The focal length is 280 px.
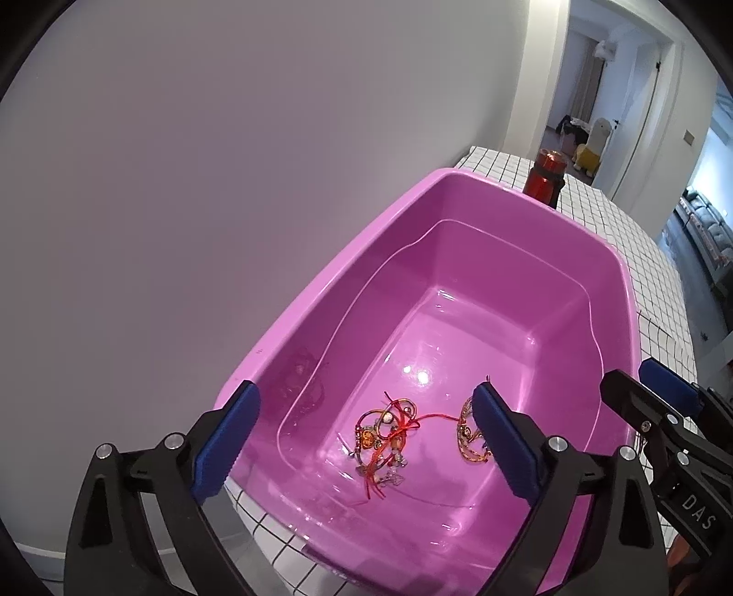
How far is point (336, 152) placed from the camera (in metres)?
0.29

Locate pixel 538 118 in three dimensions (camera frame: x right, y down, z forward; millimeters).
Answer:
(1209, -1312, 1362)

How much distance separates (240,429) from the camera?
8.8 cm

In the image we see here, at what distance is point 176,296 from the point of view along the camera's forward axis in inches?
7.93

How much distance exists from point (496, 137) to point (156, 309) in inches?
63.60

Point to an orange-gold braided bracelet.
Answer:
(467, 440)

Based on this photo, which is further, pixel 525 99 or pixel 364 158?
pixel 525 99

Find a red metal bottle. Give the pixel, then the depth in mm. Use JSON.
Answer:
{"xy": [544, 179], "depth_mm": 416}

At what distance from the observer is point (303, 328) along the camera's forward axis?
6.75 inches

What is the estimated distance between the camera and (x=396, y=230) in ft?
0.79

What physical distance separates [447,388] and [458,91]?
25.56 inches

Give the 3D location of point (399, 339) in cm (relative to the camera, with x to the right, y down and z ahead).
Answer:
(4.3, 4.3, 36.5)

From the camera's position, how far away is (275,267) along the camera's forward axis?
304 millimetres

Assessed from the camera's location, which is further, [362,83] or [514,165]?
[514,165]

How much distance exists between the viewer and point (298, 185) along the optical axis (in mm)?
272

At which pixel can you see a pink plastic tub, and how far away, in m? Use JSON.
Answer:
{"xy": [320, 293], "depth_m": 0.178}

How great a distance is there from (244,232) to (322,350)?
13.5 cm

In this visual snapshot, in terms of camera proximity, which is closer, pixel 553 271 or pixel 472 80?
pixel 553 271

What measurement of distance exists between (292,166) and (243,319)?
17.3 centimetres

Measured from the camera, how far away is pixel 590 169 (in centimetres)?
248.6
